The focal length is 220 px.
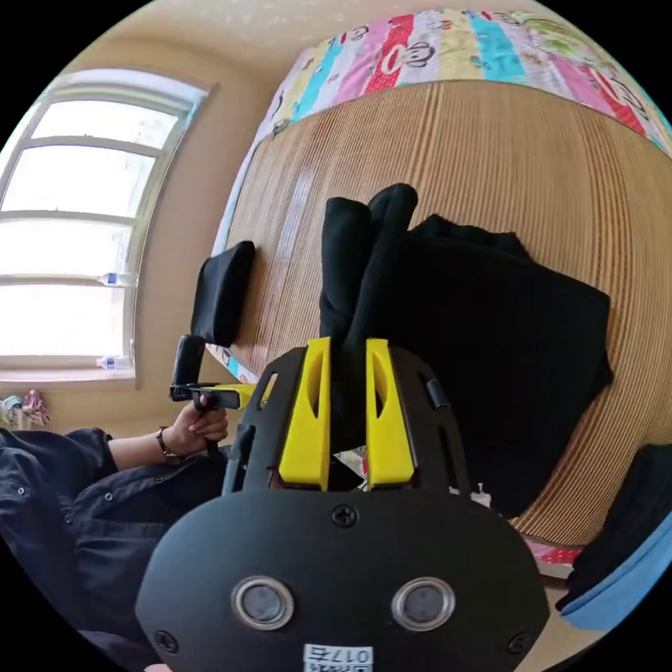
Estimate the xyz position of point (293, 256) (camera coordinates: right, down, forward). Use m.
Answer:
(-0.125, -0.234, 0.619)

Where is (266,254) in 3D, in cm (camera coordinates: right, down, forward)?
(-23.9, -28.0, 70.3)

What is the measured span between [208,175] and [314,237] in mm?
1291

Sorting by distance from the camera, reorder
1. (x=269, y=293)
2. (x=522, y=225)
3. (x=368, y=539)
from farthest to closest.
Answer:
(x=269, y=293), (x=522, y=225), (x=368, y=539)

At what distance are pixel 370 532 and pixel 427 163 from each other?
0.578 m

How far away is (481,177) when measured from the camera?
12.13 inches

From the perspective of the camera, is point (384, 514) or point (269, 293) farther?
point (269, 293)

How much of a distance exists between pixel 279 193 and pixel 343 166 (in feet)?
0.916

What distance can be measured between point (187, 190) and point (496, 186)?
1666 millimetres

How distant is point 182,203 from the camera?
3.616ft

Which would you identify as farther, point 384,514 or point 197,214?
point 197,214

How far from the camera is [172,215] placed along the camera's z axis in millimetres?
1096

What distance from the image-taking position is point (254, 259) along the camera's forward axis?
749 millimetres

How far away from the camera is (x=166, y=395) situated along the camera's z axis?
150.1cm

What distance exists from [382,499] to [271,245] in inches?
30.09

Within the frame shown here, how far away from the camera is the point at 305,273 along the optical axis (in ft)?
1.925

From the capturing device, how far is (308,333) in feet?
1.882

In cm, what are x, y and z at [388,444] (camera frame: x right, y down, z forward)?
(1.7, 3.6, 6.6)

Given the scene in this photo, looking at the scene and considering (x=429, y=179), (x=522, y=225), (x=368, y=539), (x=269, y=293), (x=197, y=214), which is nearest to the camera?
(x=368, y=539)

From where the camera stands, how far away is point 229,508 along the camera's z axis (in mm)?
43

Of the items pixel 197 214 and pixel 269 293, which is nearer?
pixel 269 293

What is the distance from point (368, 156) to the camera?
1.520ft

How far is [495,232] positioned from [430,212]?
137 millimetres
